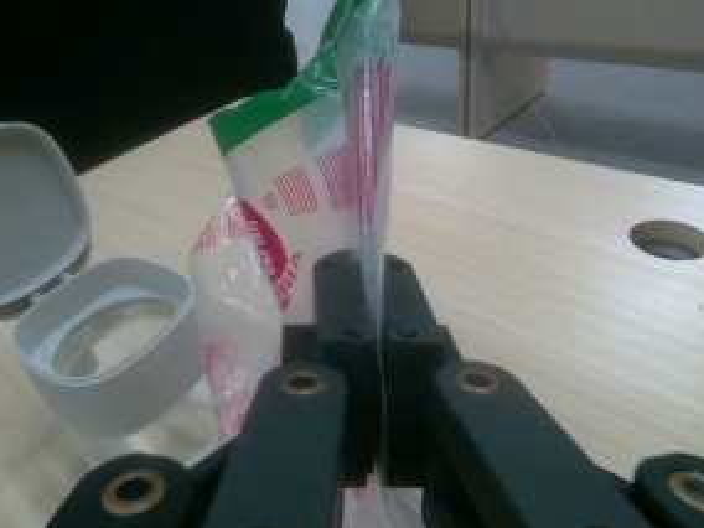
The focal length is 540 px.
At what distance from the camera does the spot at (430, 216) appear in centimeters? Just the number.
45.0
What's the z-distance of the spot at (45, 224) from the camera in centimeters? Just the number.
24.7
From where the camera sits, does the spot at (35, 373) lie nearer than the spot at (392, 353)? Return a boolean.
False
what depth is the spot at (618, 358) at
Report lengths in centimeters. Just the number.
31.9
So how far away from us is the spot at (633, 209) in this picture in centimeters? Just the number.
43.2
